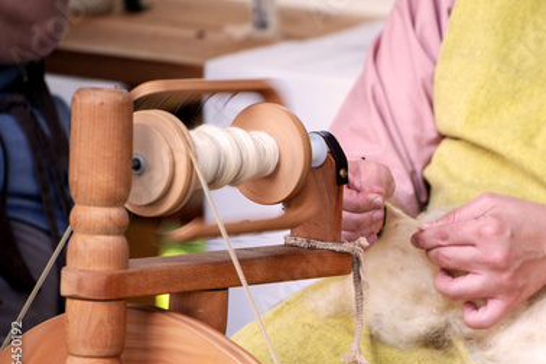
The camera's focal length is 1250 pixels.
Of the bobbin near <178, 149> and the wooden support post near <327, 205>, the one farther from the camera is the wooden support post.
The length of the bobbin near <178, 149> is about 156 millimetres.
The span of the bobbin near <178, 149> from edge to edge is 91 millimetres.
